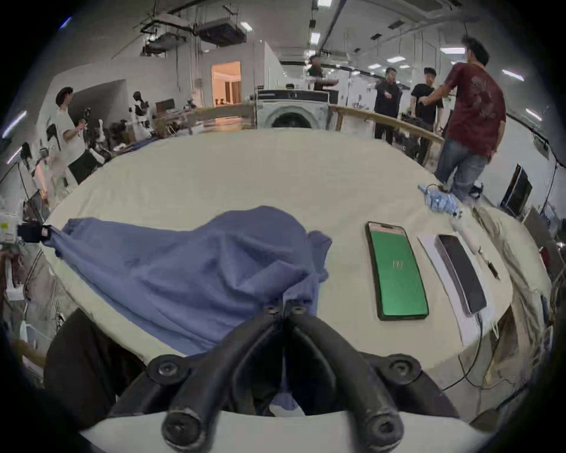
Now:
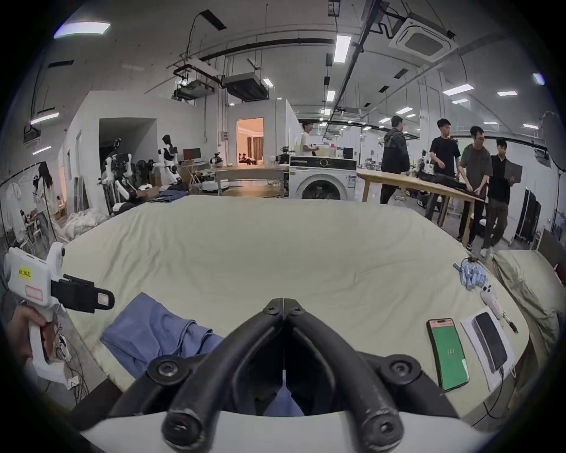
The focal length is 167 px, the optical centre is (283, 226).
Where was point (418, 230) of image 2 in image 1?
[384, 155]
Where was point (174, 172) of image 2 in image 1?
[147, 126]
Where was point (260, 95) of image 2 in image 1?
[236, 39]
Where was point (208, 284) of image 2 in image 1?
[150, 196]
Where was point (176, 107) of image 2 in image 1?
[146, 63]
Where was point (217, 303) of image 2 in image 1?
[152, 207]
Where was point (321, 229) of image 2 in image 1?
[272, 147]
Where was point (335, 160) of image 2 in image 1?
[305, 92]
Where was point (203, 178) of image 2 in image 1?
[178, 128]
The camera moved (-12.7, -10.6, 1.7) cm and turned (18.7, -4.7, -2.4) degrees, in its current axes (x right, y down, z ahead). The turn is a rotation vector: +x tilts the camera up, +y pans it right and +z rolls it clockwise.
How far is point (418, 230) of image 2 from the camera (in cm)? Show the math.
Match in image 1: (384, 155)
Lens distortion: too large to triangulate
Estimated depth ≈ 61.9 cm
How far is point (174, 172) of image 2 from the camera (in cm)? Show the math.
Match in image 1: (147, 126)
Lens distortion: too large to triangulate
Estimated depth ≈ 324.8 cm
